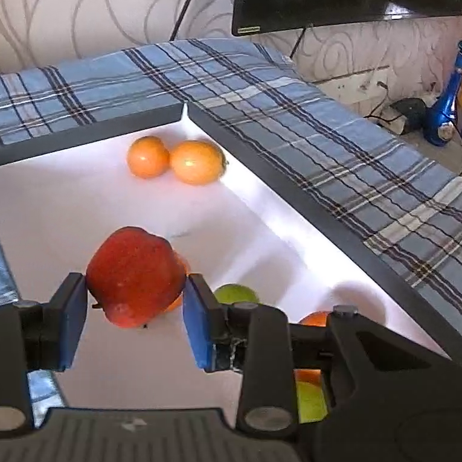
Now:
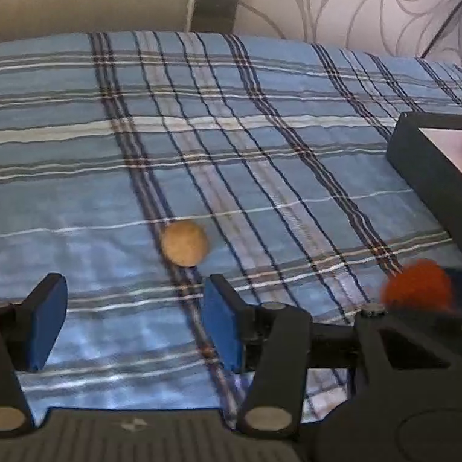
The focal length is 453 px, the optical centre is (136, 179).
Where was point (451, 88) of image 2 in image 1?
[165, 73]
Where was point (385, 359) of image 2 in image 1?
on the gripper
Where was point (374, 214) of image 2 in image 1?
out of view
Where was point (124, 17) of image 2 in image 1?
out of view
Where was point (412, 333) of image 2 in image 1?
on the gripper
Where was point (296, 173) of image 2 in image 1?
out of view
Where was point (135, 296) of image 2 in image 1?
out of view
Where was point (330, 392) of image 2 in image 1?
out of view
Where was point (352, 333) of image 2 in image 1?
on the gripper
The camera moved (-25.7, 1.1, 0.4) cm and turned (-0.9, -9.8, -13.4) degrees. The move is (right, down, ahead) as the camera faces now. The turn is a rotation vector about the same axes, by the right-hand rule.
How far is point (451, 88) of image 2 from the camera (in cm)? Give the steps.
Same point in image 1: (165, 73)
Lens distortion: too large to triangulate
Estimated depth ~ 45.9 cm
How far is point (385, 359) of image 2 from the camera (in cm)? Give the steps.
Same point in image 1: it moves with the camera, so can't triangulate
Estimated depth ~ 6.9 cm
